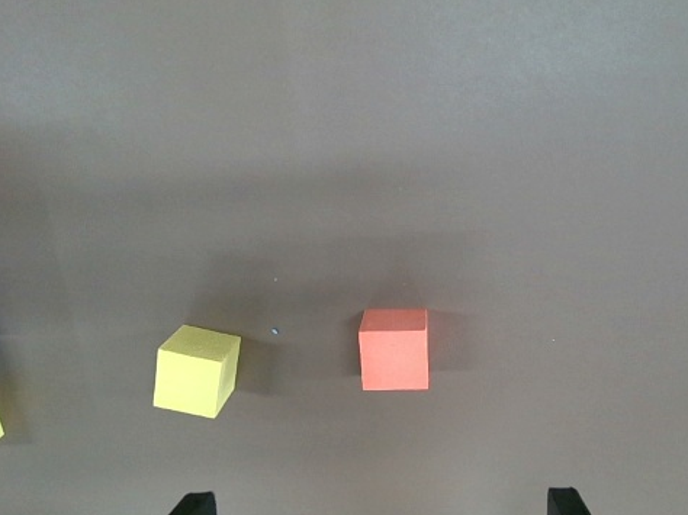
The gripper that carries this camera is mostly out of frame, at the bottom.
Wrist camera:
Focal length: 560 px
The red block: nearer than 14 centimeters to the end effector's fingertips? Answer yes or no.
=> no
